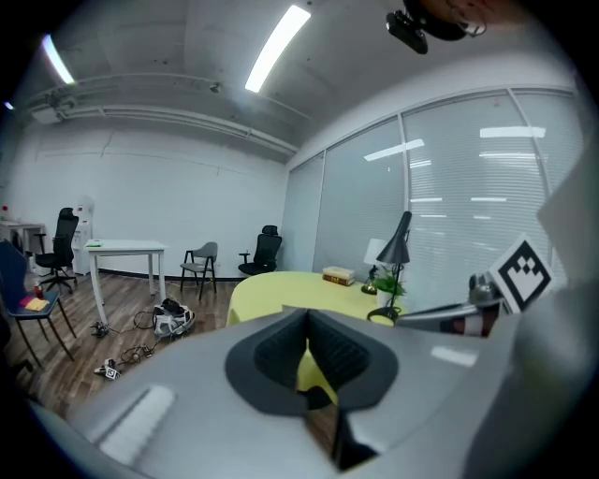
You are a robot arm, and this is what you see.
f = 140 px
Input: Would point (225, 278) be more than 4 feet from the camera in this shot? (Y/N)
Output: Y
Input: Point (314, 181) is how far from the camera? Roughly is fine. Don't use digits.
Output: seven feet
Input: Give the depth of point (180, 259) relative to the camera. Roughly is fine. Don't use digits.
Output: seven feet
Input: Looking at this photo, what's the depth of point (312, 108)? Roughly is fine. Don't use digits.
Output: seven feet
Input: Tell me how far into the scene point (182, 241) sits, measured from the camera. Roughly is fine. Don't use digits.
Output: seven feet
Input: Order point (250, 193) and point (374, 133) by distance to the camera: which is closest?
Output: point (374, 133)
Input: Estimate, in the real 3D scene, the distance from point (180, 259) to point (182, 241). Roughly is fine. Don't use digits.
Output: one foot
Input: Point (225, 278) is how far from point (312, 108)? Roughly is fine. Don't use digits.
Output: twelve feet
